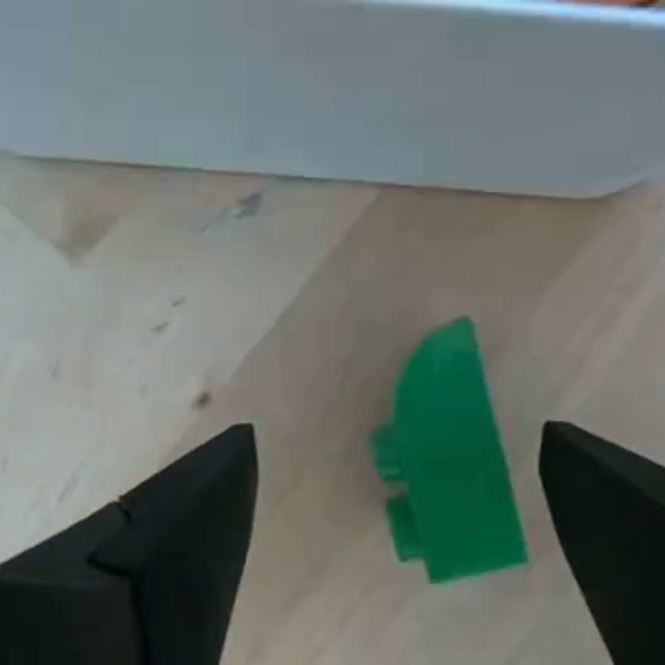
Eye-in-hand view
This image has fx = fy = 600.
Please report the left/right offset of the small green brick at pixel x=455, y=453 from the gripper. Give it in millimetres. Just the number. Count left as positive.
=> -12
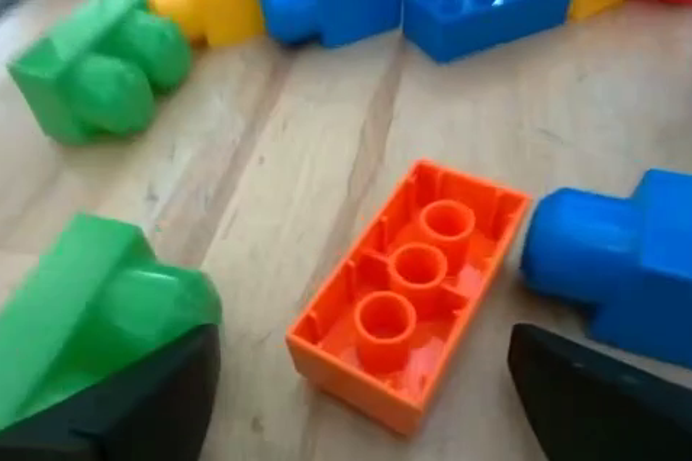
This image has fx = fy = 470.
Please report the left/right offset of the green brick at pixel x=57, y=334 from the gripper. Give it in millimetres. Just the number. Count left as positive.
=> 65
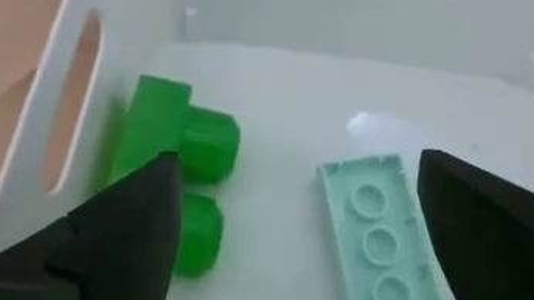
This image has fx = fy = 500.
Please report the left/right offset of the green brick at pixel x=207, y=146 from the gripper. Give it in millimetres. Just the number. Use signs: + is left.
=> 25
